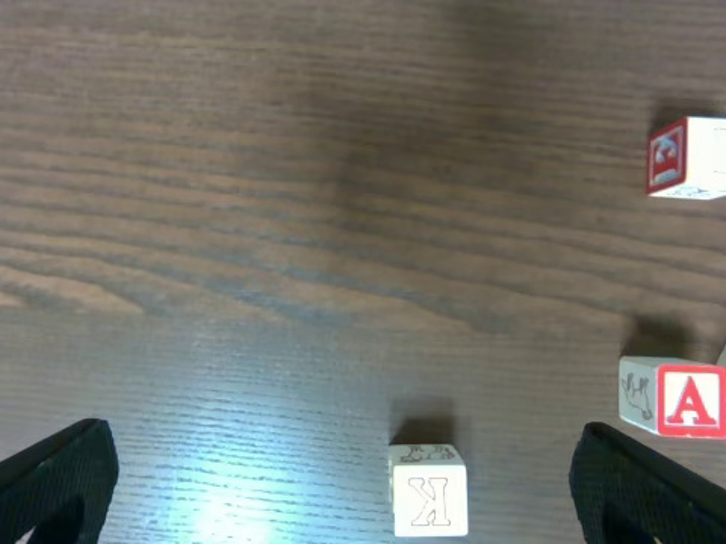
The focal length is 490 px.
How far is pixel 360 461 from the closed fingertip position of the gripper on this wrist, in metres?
0.150

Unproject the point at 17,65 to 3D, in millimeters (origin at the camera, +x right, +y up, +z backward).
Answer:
(-176, 105, -239)

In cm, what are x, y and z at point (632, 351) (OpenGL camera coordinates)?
(12.9, -3.8, -24.1)

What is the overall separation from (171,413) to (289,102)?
163mm

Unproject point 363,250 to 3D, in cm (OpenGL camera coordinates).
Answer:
(0.0, 1.1, -24.0)

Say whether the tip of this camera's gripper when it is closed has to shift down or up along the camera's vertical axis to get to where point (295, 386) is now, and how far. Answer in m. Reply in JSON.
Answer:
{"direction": "down", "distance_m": 0.021}

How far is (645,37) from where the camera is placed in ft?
0.820

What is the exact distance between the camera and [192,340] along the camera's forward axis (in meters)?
0.235

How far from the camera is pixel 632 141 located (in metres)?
0.247

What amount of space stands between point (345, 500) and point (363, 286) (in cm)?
10.3

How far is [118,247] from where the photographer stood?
0.236 m

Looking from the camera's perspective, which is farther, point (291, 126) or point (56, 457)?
point (291, 126)

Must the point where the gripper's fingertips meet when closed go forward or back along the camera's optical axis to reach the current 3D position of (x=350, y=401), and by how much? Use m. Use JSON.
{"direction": "forward", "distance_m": 0.140}

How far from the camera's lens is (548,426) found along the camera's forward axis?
238 mm

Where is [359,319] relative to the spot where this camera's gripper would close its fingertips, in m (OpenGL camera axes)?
(0.003, 0.011, -0.143)

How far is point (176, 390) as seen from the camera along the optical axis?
0.765 ft

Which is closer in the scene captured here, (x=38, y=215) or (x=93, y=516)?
(x=93, y=516)

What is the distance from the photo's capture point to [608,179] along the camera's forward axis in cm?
24.5

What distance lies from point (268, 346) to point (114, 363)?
0.249ft

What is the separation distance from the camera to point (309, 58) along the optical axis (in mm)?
244

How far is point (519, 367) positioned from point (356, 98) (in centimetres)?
15.3

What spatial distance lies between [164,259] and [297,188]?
7.4 centimetres

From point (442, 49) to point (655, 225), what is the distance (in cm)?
13.6

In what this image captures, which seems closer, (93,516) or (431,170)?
(93,516)

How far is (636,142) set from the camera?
0.247 m
